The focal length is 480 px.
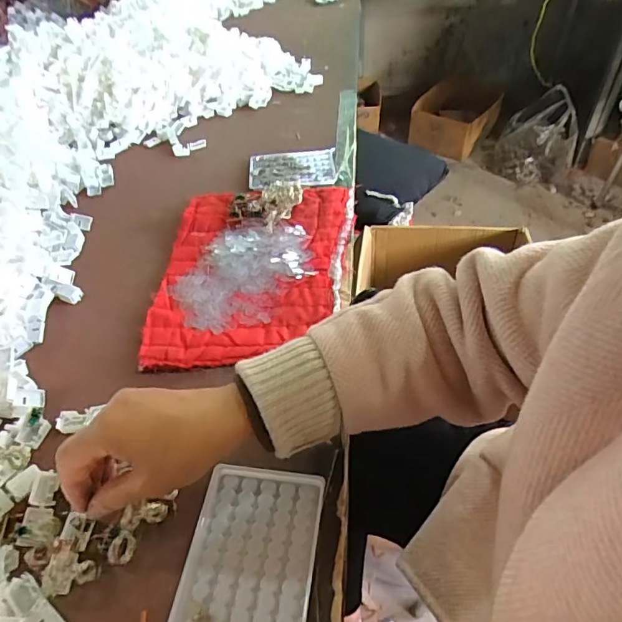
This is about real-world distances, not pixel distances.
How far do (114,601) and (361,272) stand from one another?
788 mm

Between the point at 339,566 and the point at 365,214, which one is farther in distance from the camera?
the point at 365,214

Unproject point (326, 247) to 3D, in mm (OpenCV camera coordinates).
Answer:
(20, -79, 590)

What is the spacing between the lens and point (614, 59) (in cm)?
168.5

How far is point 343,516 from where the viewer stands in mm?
378

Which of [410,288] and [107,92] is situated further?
[107,92]

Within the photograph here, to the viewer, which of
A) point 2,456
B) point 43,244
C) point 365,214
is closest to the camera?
point 2,456

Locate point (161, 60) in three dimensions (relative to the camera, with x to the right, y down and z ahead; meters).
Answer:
(-0.286, -0.477, 0.907)

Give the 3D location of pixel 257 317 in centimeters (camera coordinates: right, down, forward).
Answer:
(-5.9, 0.7, 52.4)

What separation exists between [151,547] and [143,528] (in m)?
0.02

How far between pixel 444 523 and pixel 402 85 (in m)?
2.48

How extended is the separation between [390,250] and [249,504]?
0.72 m

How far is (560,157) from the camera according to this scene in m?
1.95

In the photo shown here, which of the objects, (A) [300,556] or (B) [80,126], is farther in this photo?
(B) [80,126]

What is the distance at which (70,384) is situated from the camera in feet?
1.58

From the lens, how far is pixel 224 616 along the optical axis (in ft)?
1.08

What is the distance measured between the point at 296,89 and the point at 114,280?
585mm

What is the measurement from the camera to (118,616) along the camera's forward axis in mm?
338

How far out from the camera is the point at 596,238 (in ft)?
0.92

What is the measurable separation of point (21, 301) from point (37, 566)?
29.8cm

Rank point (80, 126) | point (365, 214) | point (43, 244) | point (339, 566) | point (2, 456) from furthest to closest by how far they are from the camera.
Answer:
point (365, 214), point (80, 126), point (43, 244), point (2, 456), point (339, 566)

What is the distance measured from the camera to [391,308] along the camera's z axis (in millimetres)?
352

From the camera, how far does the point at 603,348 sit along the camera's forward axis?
216mm
